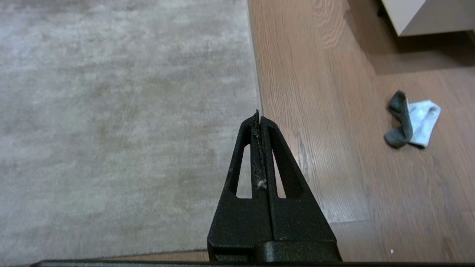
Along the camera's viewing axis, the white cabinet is seventy-three centimetres out.
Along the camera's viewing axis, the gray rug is eighty centimetres out.
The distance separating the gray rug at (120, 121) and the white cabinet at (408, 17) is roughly ninety-seven centimetres.
